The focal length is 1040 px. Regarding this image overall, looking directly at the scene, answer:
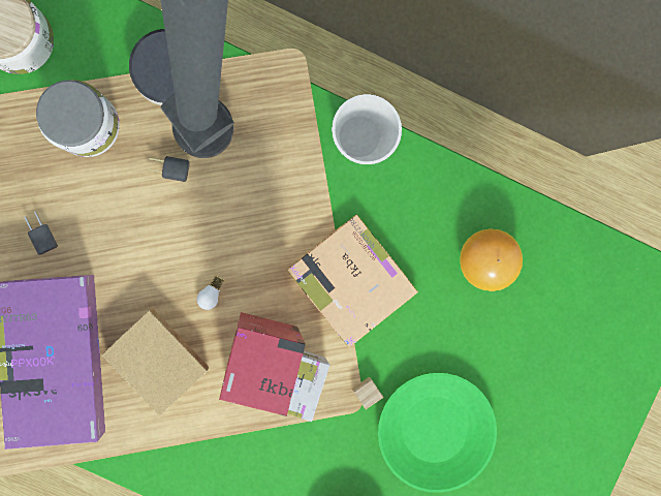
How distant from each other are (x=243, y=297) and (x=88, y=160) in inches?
9.47

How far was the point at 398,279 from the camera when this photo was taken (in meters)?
1.22

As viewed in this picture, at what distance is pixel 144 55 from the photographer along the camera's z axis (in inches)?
46.50

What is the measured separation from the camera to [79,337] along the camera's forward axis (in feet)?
3.78

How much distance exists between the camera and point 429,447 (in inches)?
48.92

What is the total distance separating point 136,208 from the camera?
1217 millimetres

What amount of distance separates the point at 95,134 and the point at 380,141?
333 mm

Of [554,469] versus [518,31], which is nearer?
[554,469]

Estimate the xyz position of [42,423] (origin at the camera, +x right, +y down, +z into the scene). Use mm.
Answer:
(-318, 194, 1150)

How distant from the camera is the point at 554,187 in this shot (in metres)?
2.10

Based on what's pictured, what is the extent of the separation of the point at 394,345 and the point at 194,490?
0.29 meters

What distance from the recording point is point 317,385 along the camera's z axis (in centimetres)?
116.2

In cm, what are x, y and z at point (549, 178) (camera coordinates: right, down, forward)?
(44.0, -14.0, 209.4)

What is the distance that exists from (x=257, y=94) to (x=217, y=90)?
13.50 inches

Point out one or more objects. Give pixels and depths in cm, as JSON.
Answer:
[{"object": "plate", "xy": [437, 432], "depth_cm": 124.3}, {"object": "block", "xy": [367, 393], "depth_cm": 121.3}, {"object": "jar", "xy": [77, 118], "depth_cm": 109.2}]

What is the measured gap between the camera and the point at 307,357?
1.17 meters
